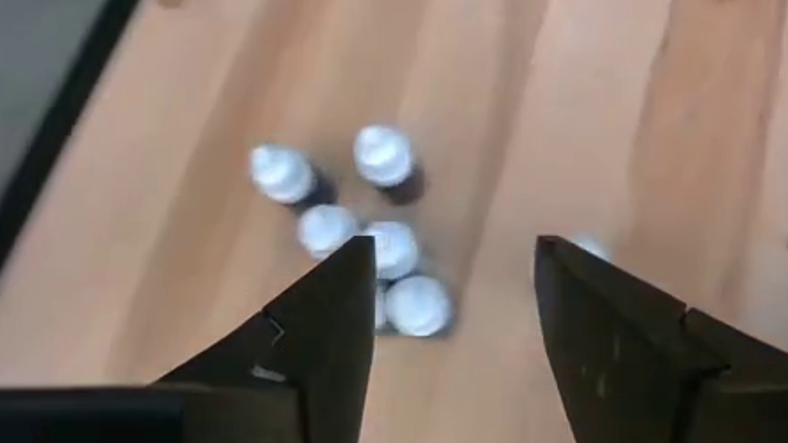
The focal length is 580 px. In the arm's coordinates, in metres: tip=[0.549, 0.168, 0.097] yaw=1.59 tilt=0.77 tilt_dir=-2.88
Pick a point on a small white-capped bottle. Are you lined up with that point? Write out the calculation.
Small white-capped bottle: pixel (290, 181)
Spot straight below the gripper: (508, 331)
Error right in the image ≈ -0.065 m
Error up in the image ≈ 0.045 m
Image right, in the arm's axes = (cos(yaw), sin(yaw)) = (cos(1.59), sin(1.59)) = (-0.019, 1.000)
Image up, in the arm's axes = (-sin(yaw), cos(yaw)) = (-1.000, -0.019)
Move = error right × image right + error up × image up = -0.065 × (-0.019, 1.000) + 0.045 × (-1.000, -0.019) = (-0.044, -0.066) m
Goal = tip + move = (0.549, 0.168) + (-0.044, -0.066) = (0.505, 0.102) m
Distance to move = √((-0.044)² + (-0.066)²) = 0.079 m
Lined up (within 0.02 m)? 0.079 ≥ 0.02, so no
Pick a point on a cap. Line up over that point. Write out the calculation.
Cap: pixel (420, 311)
Spot straight below the gripper: (508, 331)
Error right in the image ≈ -0.022 m
Error up in the image ≈ 0.002 m
Image right, in the arm's axes = (cos(yaw), sin(yaw)) = (cos(1.59), sin(1.59)) = (-0.019, 1.000)
Image up, in the arm's axes = (-sin(yaw), cos(yaw)) = (-1.000, -0.019)
Move = error right × image right + error up × image up = -0.022 × (-0.019, 1.000) + 0.002 × (-1.000, -0.019) = (-0.002, -0.022) m
Goal = tip + move = (0.549, 0.168) + (-0.002, -0.022) = (0.547, 0.146) m
Distance to move = √((-0.002)² + (-0.022)²) = 0.022 m
Lined up before the move (within 0.02 m)? 0.022 ≥ 0.02, so no
